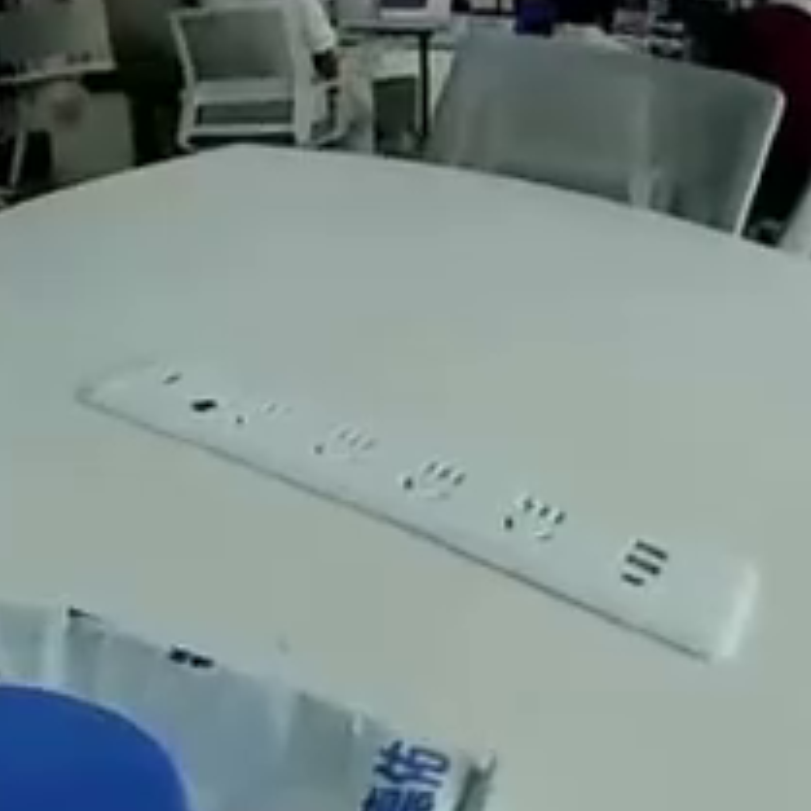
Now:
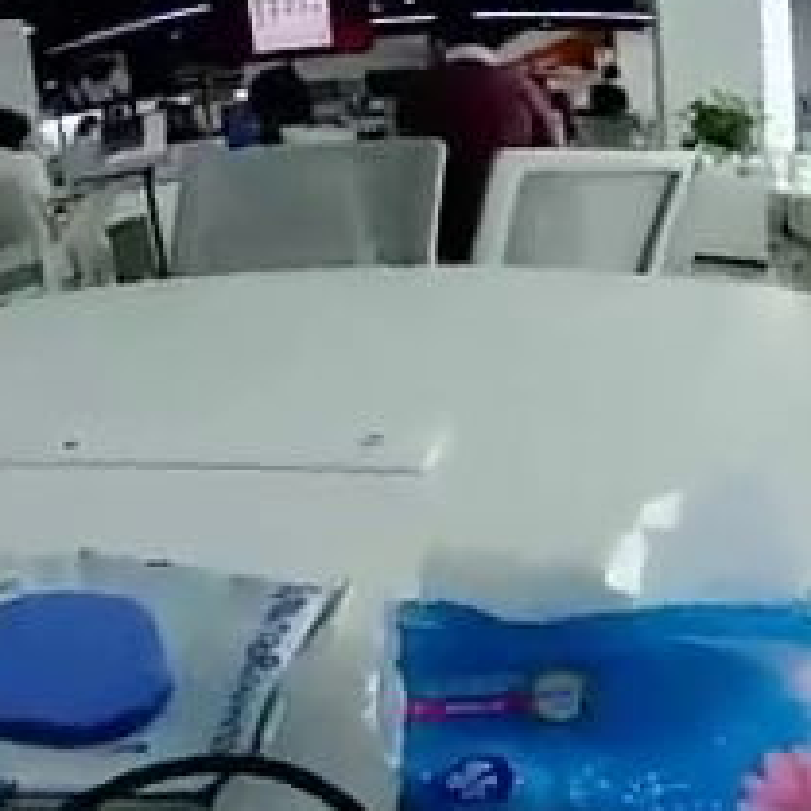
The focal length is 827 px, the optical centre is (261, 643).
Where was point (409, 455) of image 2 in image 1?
[691, 612]
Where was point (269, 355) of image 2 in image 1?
[520, 319]
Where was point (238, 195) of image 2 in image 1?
[514, 86]
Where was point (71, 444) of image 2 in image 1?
[204, 401]
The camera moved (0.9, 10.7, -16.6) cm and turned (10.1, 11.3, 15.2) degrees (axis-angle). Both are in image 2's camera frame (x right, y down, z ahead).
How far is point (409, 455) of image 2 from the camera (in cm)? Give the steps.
In image 1: (691, 612)
Lens distortion: too large to triangulate
Estimated depth ~ 43.7 cm
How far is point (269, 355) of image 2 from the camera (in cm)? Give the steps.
In image 1: (520, 319)
Lens distortion: too large to triangulate
Estimated depth ~ 63.9 cm
